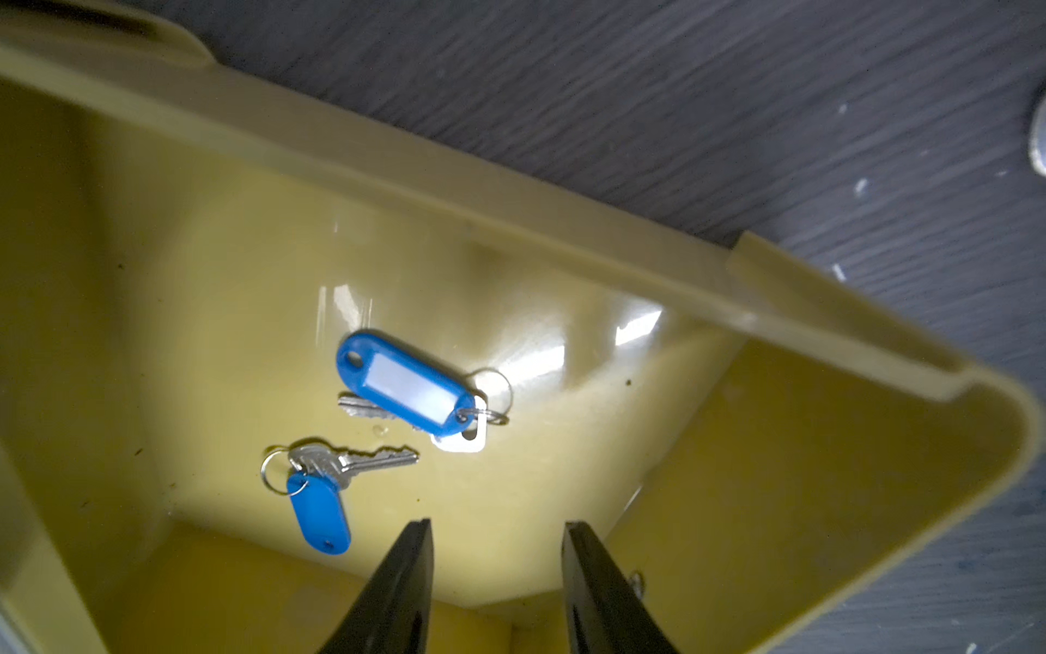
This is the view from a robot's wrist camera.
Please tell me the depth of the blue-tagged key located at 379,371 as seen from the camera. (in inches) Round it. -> It's 5 inches away.
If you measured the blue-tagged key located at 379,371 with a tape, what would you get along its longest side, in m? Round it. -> Around 0.05 meters, longest side.
